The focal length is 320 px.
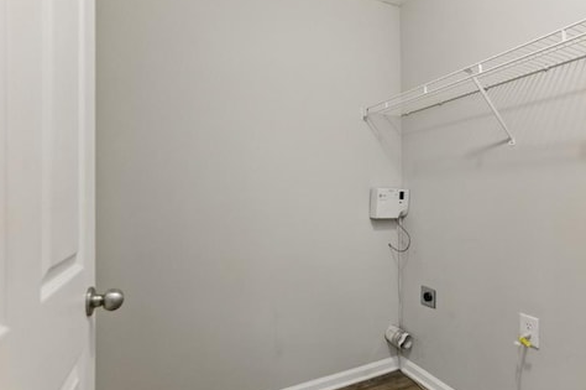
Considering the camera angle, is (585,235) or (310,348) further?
(310,348)

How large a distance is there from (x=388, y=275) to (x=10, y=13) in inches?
76.3

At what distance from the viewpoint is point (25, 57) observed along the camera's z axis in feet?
1.63

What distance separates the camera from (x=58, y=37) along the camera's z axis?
25.0 inches

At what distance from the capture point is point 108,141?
1.41 metres

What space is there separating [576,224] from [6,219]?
158 centimetres

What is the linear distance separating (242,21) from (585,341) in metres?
2.00

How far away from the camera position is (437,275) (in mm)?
1715

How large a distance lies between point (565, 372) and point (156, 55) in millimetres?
2125

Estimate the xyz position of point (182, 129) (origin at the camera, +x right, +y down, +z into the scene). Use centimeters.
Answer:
(-51, -31, 153)

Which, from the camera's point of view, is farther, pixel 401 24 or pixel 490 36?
pixel 401 24

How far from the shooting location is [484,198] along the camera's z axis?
1.44 metres

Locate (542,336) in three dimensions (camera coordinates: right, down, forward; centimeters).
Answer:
(101, 57, 122)

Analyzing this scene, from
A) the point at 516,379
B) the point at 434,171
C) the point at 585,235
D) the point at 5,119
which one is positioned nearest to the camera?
the point at 5,119

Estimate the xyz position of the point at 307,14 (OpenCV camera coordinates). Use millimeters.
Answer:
(86, -1006, 1744)

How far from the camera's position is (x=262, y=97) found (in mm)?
1660

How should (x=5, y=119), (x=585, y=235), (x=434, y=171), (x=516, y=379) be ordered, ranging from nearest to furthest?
(x=5, y=119)
(x=585, y=235)
(x=516, y=379)
(x=434, y=171)

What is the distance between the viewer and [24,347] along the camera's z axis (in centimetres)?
49

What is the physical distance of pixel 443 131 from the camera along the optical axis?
1668 mm

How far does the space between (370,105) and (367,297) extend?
1.16m

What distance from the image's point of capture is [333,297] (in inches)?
72.1

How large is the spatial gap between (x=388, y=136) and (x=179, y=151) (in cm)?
121

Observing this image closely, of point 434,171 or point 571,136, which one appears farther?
point 434,171
